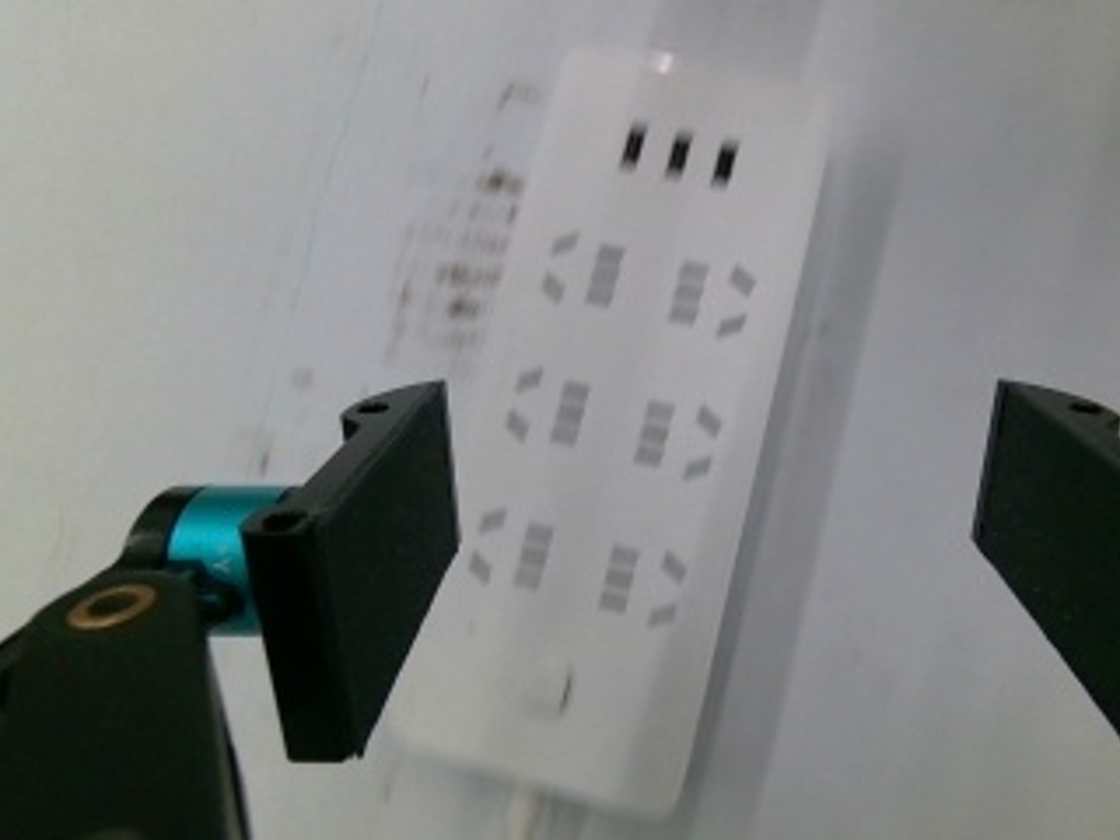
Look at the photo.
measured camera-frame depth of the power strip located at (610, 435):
8.6 in
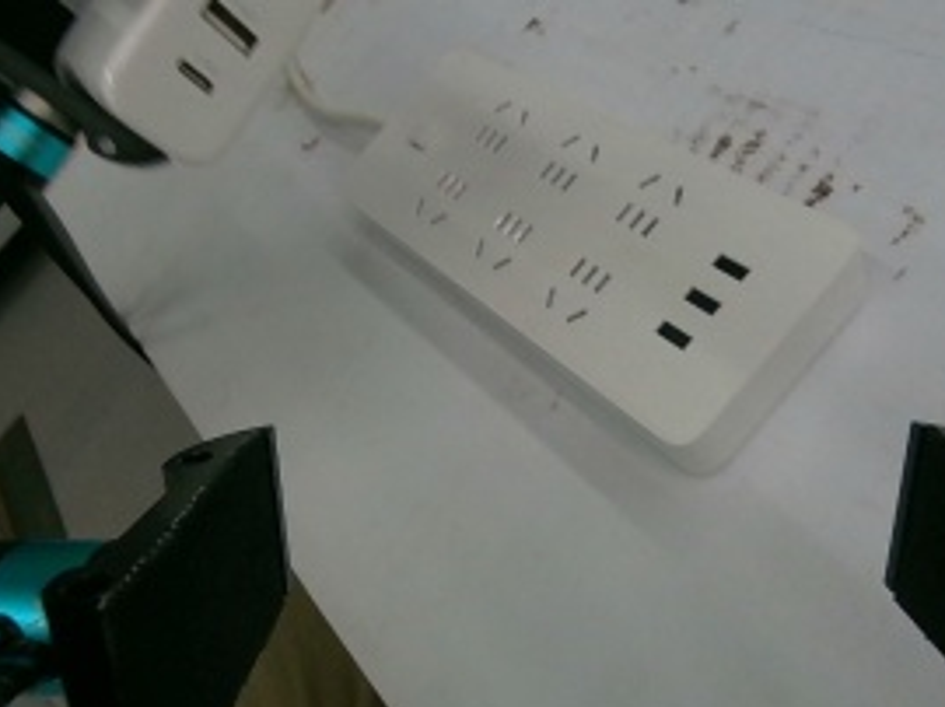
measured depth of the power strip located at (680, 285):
9.7 in
